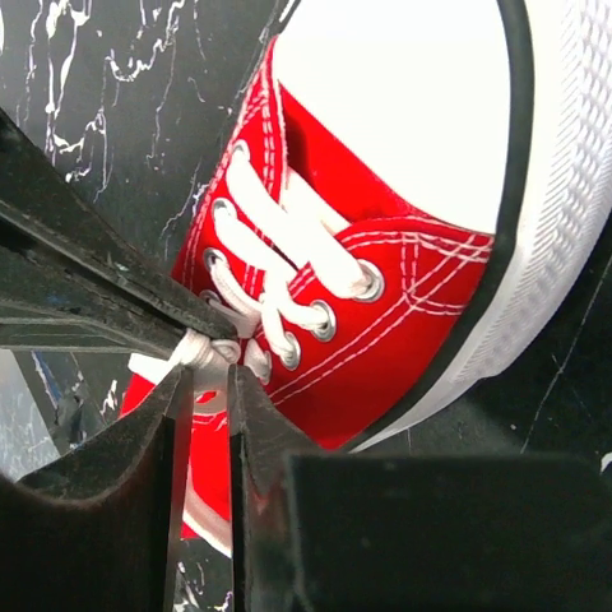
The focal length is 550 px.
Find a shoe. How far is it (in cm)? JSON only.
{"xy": [408, 198], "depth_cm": 10.5}
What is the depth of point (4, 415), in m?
0.611
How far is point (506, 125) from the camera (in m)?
0.090
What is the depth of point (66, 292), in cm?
13.4
